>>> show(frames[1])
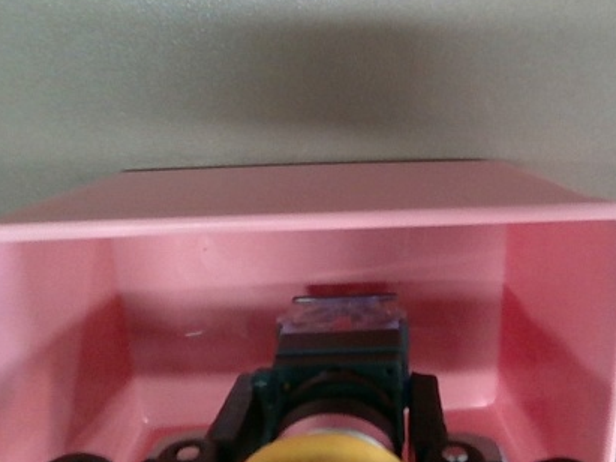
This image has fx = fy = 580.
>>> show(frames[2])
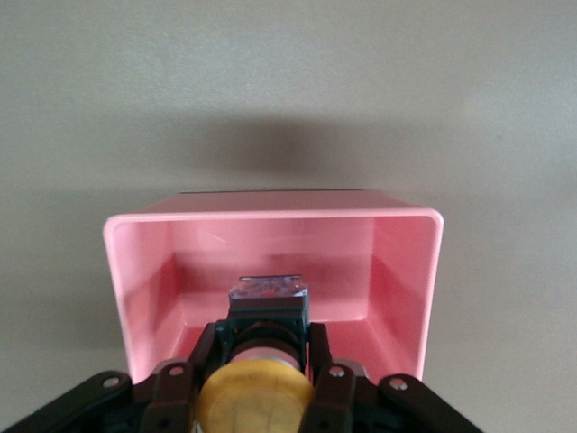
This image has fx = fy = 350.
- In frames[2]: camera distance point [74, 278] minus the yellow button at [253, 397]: 116 mm
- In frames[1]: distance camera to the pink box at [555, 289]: 154 mm
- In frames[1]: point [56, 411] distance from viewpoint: 159 mm
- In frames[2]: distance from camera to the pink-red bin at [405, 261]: 184 mm
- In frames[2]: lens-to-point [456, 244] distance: 235 mm
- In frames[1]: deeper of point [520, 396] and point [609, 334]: point [520, 396]
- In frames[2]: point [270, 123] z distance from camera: 203 mm
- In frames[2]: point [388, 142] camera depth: 211 mm
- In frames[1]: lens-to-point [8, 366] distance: 139 mm
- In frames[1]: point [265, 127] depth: 179 mm
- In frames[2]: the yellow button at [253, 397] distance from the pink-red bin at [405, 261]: 111 mm
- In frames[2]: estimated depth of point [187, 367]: 118 mm
